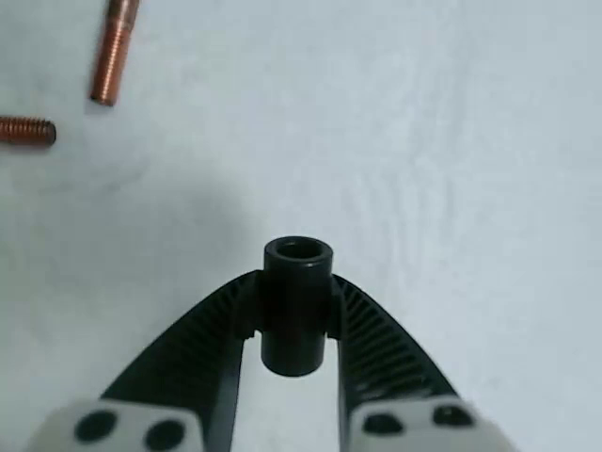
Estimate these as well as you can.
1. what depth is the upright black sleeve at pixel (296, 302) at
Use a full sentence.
The picture puts the upright black sleeve at pixel (296, 302) at a depth of 12.2 cm.
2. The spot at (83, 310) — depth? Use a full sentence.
In this image, the depth of the spot at (83, 310) is roughly 15.8 cm.
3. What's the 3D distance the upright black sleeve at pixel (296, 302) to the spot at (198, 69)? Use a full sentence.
The real-world distance between the upright black sleeve at pixel (296, 302) and the spot at (198, 69) is approximately 10.1 cm.
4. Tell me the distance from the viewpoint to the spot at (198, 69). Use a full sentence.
Relative to the camera, the spot at (198, 69) sits at a depth of 16.5 cm.
